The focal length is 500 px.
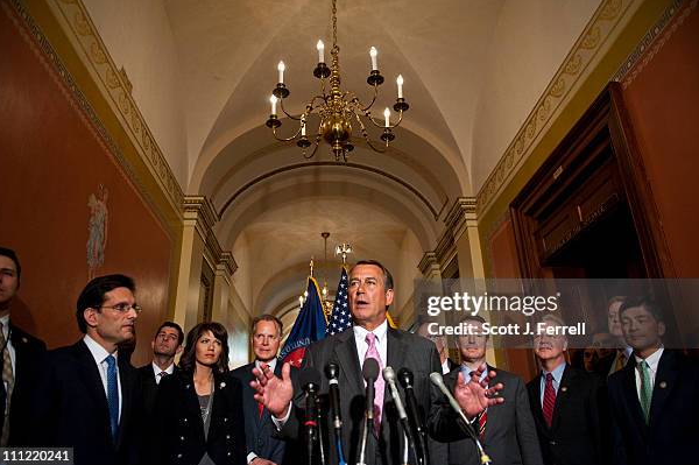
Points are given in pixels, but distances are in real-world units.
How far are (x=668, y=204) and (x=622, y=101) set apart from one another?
2.89 ft

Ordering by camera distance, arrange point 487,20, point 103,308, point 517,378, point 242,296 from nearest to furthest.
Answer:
point 103,308, point 517,378, point 487,20, point 242,296

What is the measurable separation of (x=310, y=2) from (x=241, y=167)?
3.24 metres

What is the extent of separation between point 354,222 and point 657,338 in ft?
32.4

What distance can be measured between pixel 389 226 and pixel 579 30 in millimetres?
8457

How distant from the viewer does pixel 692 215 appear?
9.47 feet

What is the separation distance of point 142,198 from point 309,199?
6053mm

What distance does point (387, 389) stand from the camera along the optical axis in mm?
1788

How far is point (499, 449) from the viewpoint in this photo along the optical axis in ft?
8.41

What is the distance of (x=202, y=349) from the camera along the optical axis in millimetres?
2897

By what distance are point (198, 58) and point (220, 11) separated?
728 millimetres

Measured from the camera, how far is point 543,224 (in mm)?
5165

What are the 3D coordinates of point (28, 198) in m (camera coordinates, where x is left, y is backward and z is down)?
(1.93, -3.02, -0.20)

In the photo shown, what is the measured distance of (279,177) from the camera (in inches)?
376

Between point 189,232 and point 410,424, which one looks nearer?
point 410,424

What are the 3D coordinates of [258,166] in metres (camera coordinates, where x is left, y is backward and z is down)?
(1.60, -8.80, -1.16)

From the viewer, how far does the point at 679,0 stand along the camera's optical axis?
2.98m

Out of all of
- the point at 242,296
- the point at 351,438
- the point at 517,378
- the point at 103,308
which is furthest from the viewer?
the point at 242,296

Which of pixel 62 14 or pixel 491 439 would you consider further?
pixel 62 14

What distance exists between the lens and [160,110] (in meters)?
5.71

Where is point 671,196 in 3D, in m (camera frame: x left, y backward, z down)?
(-1.97, -3.08, -0.22)

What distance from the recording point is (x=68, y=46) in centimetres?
356

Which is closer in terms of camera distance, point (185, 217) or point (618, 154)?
point (618, 154)
